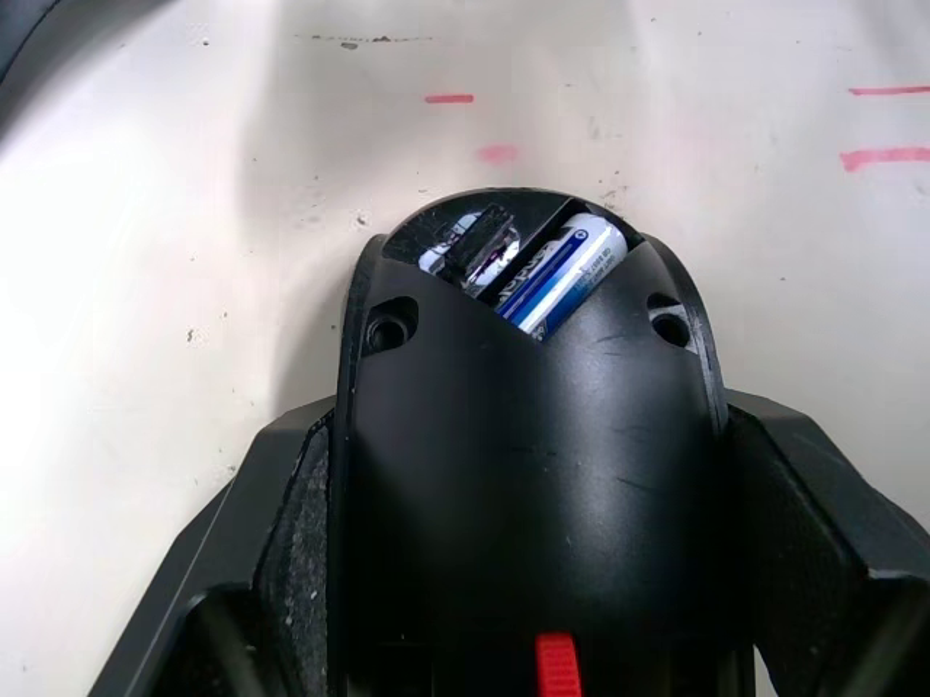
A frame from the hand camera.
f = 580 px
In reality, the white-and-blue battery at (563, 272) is 0.01 metres wide.
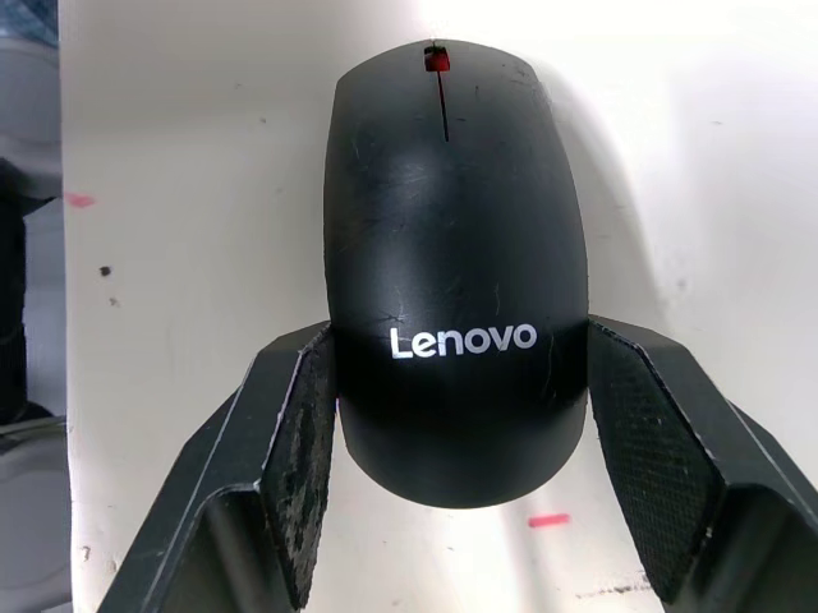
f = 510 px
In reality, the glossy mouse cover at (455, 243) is 0.05 metres wide.
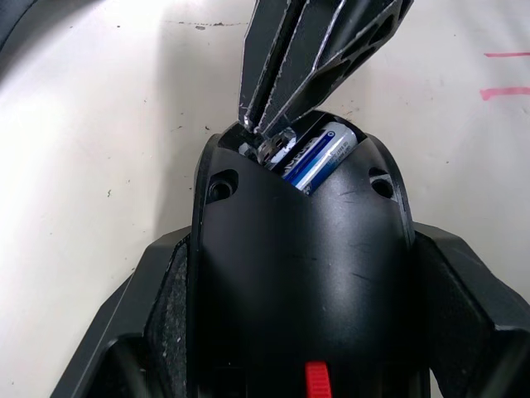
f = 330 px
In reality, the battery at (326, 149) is 0.01 metres wide.
